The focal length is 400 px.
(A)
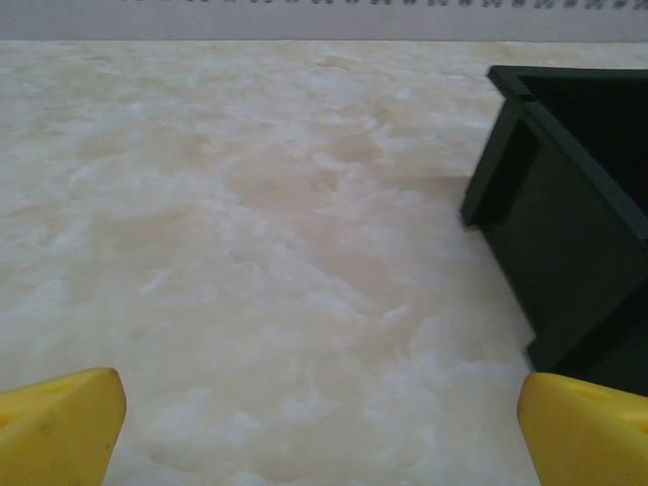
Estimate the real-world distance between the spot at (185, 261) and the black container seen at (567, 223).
174 millimetres
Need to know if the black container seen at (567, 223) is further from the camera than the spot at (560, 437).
yep
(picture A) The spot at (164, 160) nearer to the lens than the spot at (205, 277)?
nope
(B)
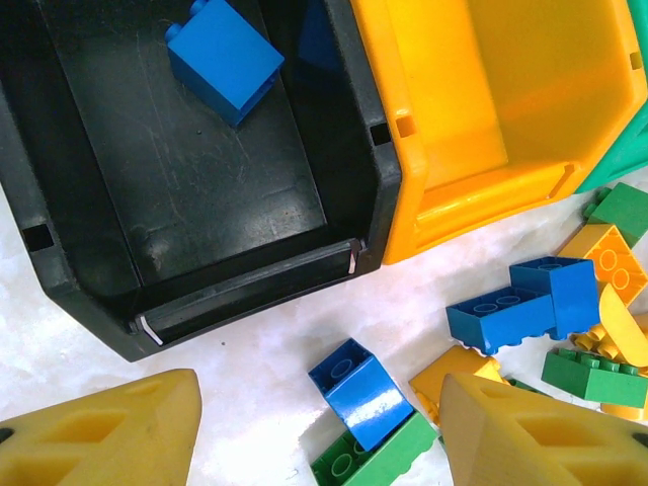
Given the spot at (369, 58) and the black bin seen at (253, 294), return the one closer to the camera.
the spot at (369, 58)
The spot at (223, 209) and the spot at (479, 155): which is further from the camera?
the spot at (479, 155)
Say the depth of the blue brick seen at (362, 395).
193 millimetres
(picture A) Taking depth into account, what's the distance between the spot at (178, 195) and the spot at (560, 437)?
218 millimetres
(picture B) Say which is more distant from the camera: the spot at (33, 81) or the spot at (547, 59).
the spot at (547, 59)
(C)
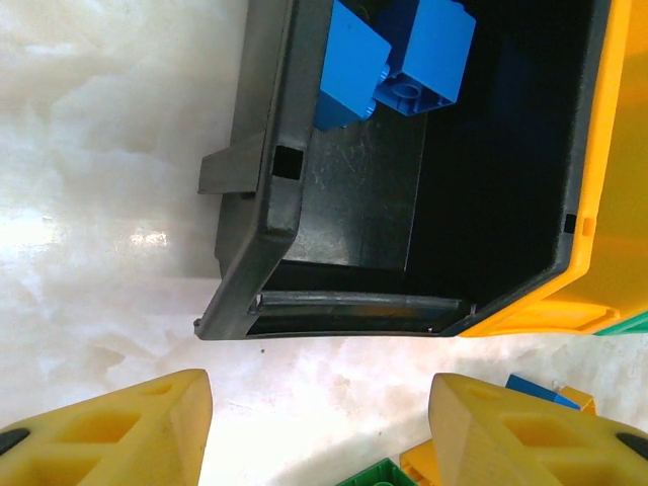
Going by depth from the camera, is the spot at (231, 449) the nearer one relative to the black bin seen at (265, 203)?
nope
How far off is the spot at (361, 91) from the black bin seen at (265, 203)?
81 millimetres
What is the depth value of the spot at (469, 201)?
177 millimetres
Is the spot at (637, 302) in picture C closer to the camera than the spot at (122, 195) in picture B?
nope
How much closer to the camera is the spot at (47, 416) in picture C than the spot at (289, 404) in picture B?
148 millimetres
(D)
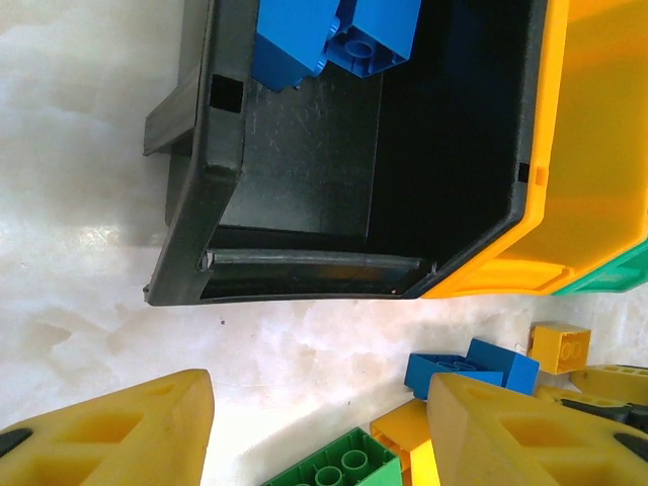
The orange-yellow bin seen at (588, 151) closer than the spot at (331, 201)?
nope
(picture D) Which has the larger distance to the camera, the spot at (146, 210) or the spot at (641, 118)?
the spot at (641, 118)
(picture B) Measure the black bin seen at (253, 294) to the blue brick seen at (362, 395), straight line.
74 millimetres
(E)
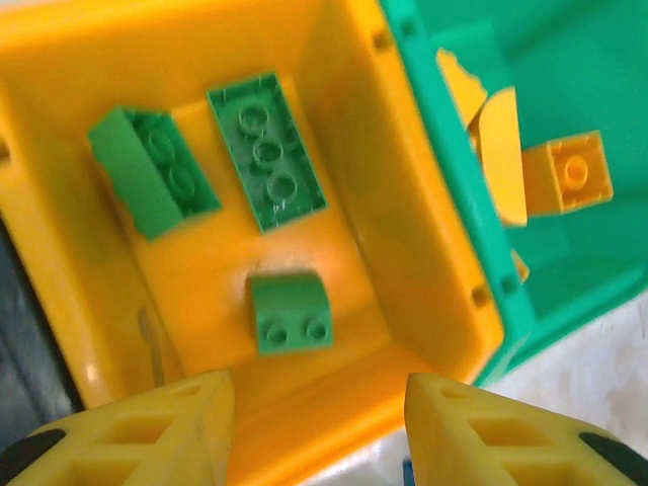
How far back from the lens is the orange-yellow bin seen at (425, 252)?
140 millimetres
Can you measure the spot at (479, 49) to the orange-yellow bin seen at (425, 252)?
147 millimetres
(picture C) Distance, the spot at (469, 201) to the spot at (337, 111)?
72 millimetres
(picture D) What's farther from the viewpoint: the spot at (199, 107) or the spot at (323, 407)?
the spot at (323, 407)
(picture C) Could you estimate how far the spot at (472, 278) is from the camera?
171 millimetres
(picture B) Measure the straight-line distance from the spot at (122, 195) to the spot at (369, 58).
129 millimetres
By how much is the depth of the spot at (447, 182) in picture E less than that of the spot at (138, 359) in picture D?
24 millimetres
